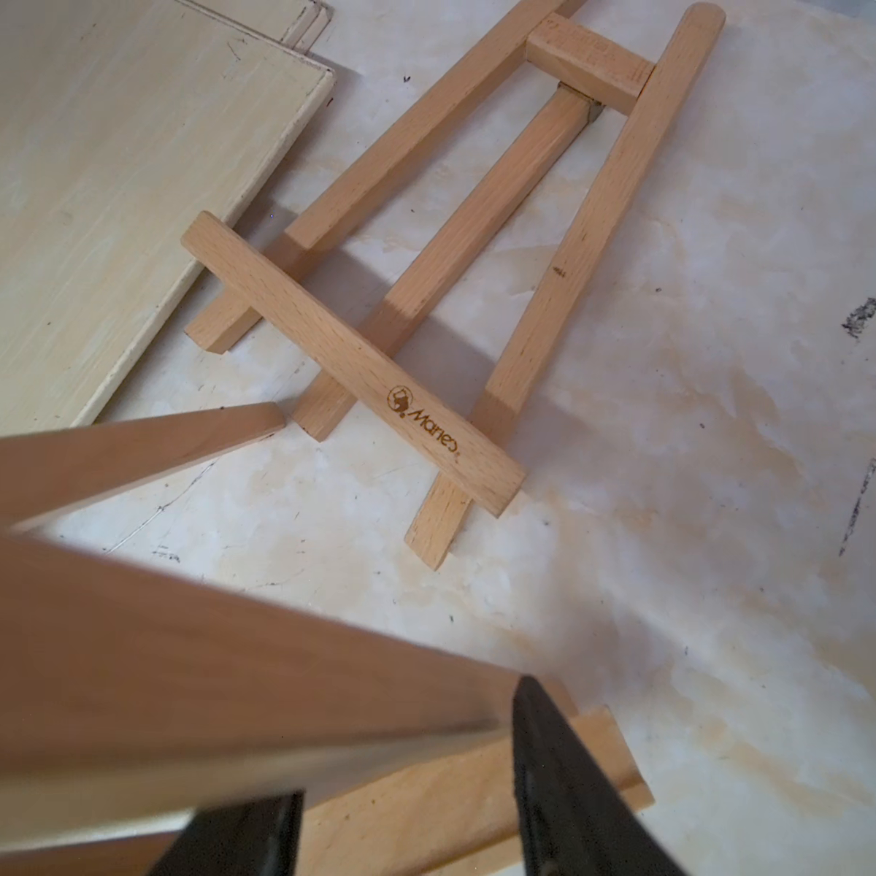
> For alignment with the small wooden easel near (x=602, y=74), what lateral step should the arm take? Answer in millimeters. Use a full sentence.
I need to move sideways to line up with the small wooden easel near (x=602, y=74), and the move is 96 millimeters right.
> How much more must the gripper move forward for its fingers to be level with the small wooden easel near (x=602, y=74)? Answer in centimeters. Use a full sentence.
Depth-wise, along the approach, the small wooden easel near (x=602, y=74) lies in front of the fingers by 22.3 centimeters.
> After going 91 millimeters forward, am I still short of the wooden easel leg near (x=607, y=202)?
yep
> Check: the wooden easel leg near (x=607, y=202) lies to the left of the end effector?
nope
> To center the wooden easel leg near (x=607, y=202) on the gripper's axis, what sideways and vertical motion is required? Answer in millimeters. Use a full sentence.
It's 92 millimeters right and 75 millimeters up in the gripper's frame.
